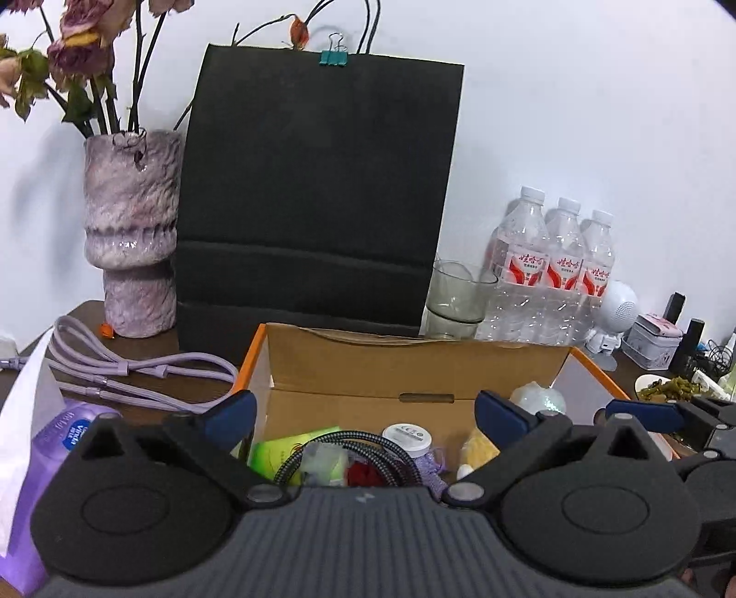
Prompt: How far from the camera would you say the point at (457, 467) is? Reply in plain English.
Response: The point at (457, 467) appears at a camera distance of 259mm.

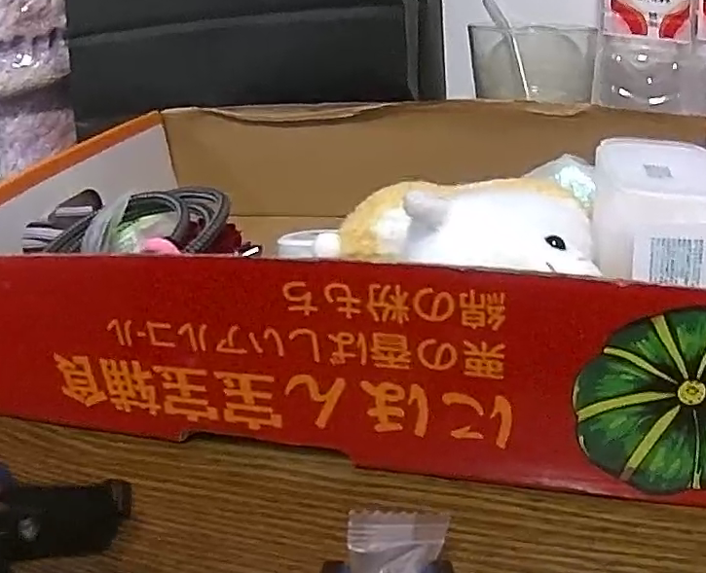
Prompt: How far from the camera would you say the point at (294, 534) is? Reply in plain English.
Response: The point at (294, 534) appears at a camera distance of 194mm.

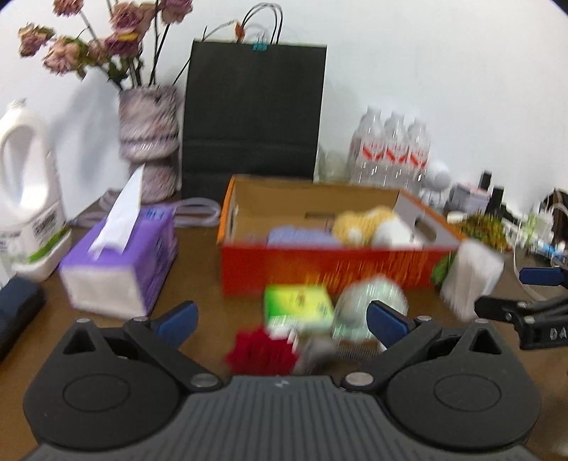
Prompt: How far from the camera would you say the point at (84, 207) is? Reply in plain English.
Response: The point at (84, 207) appears at a camera distance of 596mm.

